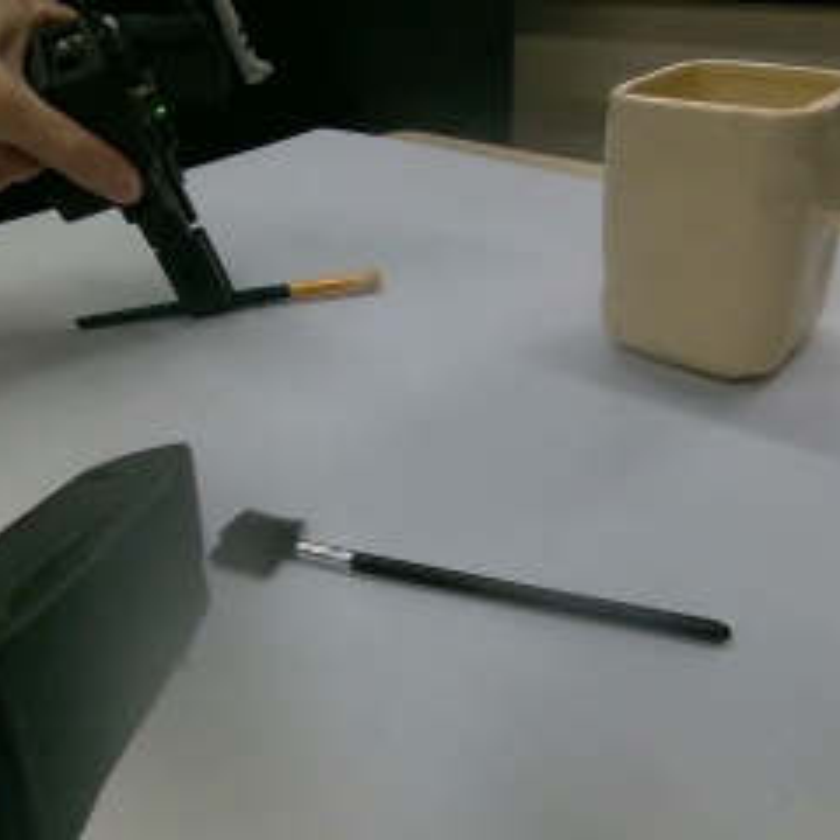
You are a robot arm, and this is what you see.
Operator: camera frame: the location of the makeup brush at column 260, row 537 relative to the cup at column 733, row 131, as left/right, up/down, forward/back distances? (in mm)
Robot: 161 to the left, 139 down, 7 back
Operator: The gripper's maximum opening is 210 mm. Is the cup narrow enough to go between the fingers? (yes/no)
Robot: Yes
